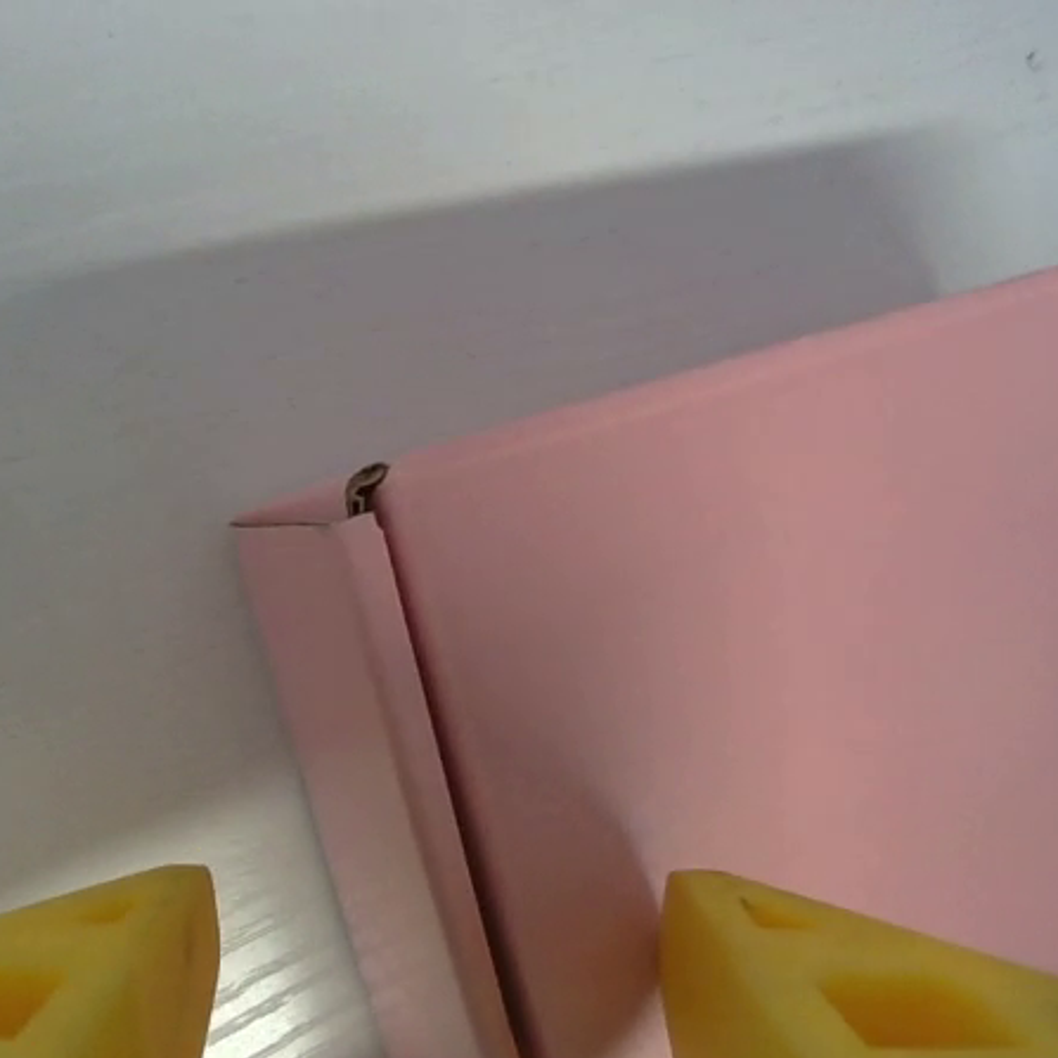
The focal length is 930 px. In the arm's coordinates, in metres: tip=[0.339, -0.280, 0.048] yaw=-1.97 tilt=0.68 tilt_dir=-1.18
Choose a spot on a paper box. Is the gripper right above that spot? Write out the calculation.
Paper box: at (808, 642)
Spot straight below the gripper: (439, 912)
Offset right in the picture ≈ 0.034 m
Offset up in the picture ≈ 0.027 m
Picture right, in the arm's axes = (cos(yaw), sin(yaw)) = (cos(-1.97), sin(-1.97)) = (-0.389, -0.921)
Picture up, in the arm's axes = (-sin(yaw), cos(yaw)) = (0.921, -0.389)
Move = offset right · picture right + offset up · picture up = 0.034 · (-0.389, -0.921) + 0.027 · (0.921, -0.389) = (0.012, -0.042) m
Target = tip + move = (0.339, -0.280) + (0.012, -0.042) = (0.351, -0.322) m
Distance to move = √(0.012² + (-0.042)²) = 0.044 m
Lined up (within 0.02 m)? 0.044 ≥ 0.02, so no
